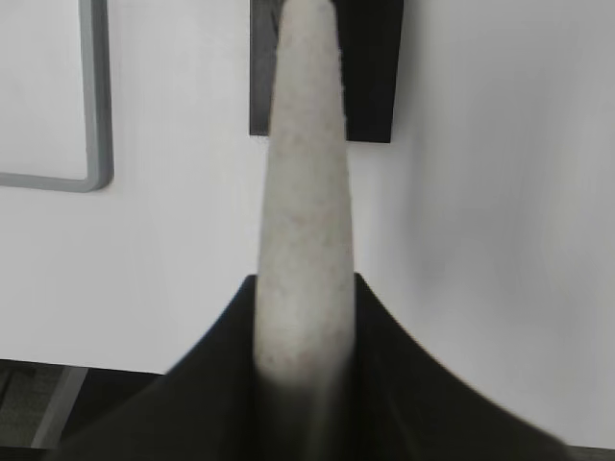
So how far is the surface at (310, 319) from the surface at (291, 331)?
~4 millimeters
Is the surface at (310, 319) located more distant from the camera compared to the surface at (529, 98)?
No.
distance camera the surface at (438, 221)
I'd estimate 275 millimeters.
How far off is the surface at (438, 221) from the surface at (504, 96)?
approx 76 millimeters
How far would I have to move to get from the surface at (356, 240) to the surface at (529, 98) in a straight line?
roughly 121 millimeters
